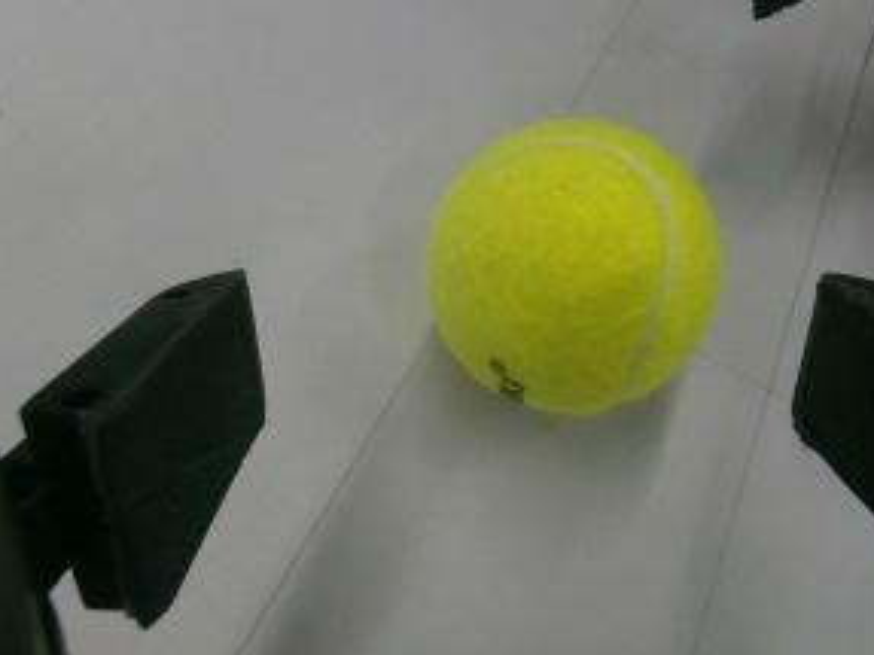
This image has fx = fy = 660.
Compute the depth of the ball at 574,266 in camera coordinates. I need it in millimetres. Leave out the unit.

124

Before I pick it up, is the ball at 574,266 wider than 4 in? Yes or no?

no

